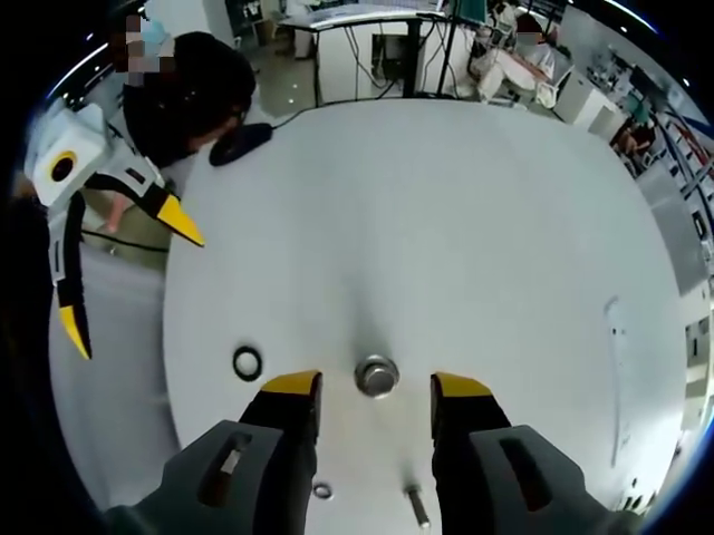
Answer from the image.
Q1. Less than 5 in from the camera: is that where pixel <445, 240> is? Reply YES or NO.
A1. NO

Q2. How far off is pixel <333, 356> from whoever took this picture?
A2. approx. 198 mm

